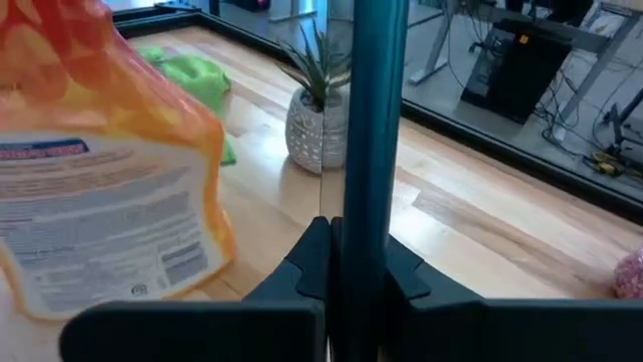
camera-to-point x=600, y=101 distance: 2.216 m.
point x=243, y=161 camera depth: 0.340 m.
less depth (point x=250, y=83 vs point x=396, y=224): Point x=396, y=224.
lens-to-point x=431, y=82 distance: 2.551 m.
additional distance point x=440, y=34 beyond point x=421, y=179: 2.279 m.
